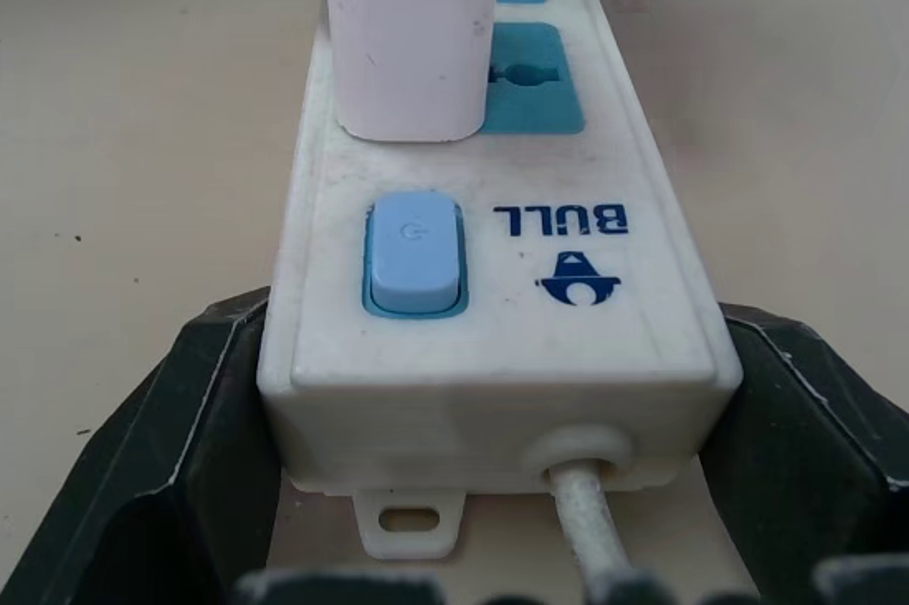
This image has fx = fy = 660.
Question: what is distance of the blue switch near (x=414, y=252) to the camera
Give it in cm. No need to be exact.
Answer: It's 8 centimetres away.

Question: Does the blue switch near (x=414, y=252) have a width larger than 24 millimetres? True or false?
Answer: false

